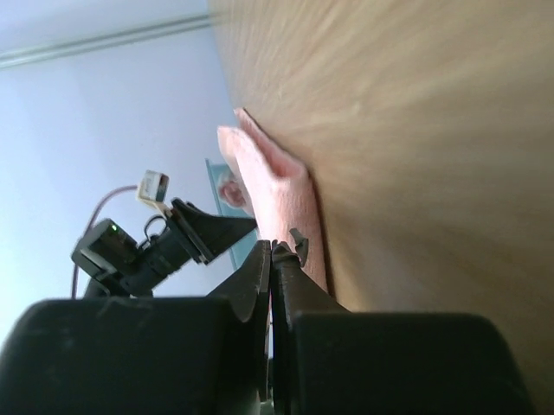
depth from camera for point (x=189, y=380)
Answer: roughly 3.0 cm
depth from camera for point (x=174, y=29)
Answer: roughly 80.4 cm
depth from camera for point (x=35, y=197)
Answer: roughly 83.0 cm
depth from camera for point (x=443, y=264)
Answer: roughly 7.1 cm
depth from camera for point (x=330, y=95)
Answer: roughly 11.4 cm
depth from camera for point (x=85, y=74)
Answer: roughly 79.9 cm
